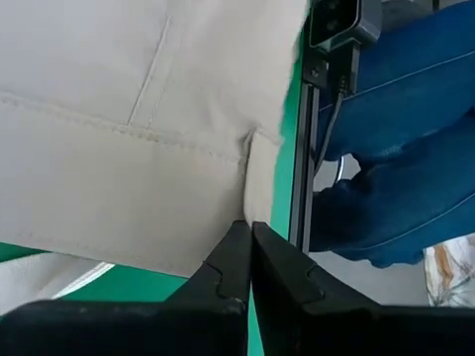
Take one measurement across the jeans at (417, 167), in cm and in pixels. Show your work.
Actual size ≈ 41.4 cm
Opposite edges: (417, 22), (417, 261)
Size in the image = 261 − 22 = 239 px
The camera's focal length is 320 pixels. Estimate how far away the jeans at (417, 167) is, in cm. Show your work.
Distance = focal length × actual size ÷ size in the image = 320 × 41.4 ÷ 239 = 55.4 cm
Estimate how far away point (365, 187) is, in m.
0.537
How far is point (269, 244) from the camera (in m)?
0.085
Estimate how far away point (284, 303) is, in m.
0.065
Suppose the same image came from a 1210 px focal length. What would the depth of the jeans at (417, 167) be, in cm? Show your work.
Distance = focal length × actual size ÷ size in the image = 1210 × 41.4 ÷ 239 = 209.6 cm
